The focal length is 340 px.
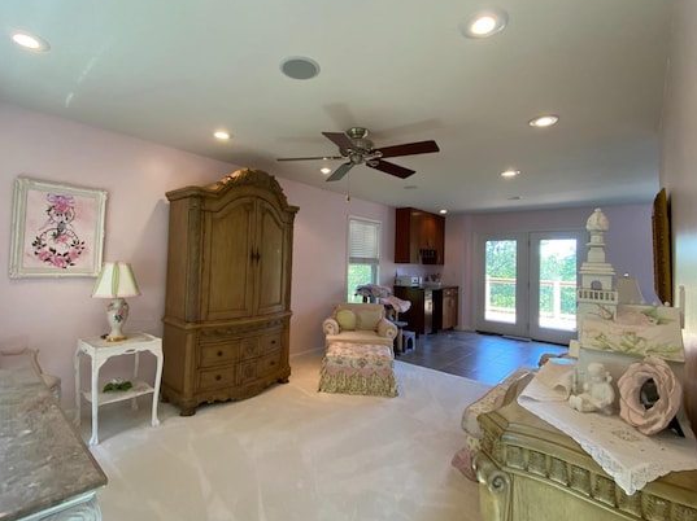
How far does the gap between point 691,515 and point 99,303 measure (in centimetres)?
361

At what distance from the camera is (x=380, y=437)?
2725 millimetres

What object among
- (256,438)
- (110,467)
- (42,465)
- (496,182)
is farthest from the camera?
(496,182)

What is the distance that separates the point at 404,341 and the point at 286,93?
4232 millimetres

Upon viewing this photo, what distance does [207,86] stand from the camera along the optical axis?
82.7 inches

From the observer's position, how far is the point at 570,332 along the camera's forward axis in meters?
6.36

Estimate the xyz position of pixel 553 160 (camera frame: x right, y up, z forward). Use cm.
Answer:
(204, 101, 351)

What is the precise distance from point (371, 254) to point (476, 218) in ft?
9.01

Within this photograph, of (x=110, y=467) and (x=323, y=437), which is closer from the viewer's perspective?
(x=110, y=467)

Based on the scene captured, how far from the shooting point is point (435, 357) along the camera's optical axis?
5.23 meters

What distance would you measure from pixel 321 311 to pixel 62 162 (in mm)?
3478

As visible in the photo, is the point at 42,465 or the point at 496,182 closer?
the point at 42,465

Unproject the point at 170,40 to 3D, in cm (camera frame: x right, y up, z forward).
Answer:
(-90, 112, 166)

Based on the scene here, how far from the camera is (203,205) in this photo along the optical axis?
303 centimetres

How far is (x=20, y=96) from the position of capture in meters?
2.27

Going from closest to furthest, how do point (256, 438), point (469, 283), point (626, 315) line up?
point (626, 315), point (256, 438), point (469, 283)

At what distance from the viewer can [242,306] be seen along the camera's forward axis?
3308mm

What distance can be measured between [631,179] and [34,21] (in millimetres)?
5493

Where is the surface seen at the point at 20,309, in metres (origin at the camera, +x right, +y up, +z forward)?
(-2.54, -0.37, 2.52)

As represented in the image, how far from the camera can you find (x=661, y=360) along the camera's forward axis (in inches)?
36.4

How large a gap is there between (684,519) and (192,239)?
3.15m

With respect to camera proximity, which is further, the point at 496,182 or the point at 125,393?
the point at 496,182

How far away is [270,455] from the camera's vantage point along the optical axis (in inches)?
93.7
